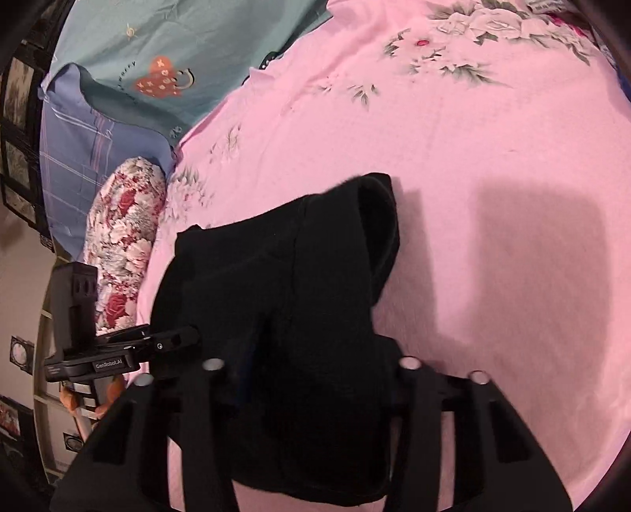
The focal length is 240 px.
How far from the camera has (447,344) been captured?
0.094m

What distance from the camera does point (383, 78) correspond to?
189mm

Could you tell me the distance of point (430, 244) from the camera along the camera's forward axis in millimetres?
118

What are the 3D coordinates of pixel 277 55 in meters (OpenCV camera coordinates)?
(-0.074, -0.414, 0.367)

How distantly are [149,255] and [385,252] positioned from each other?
0.601 metres

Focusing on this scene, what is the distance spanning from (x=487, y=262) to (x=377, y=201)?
6.7 cm

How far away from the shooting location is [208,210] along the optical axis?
336 mm

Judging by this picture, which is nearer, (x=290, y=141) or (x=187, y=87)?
(x=290, y=141)

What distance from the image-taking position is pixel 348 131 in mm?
195

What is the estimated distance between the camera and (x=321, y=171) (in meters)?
0.201

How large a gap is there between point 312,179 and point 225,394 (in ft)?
0.594

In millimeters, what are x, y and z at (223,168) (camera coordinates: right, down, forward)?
(-143, -140, 349)

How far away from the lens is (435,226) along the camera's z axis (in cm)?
12.0

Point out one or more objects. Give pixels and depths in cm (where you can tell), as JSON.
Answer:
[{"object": "blue checked pillow", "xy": [75, 158]}, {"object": "pants", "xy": [284, 276]}, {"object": "teal blanket", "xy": [178, 59]}, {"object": "floral pillow", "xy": [122, 236], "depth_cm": 47.3}]

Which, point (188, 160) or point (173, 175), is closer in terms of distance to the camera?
point (188, 160)

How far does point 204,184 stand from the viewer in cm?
38.3

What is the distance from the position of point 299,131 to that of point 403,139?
132 millimetres

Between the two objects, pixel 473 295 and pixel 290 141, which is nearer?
pixel 473 295
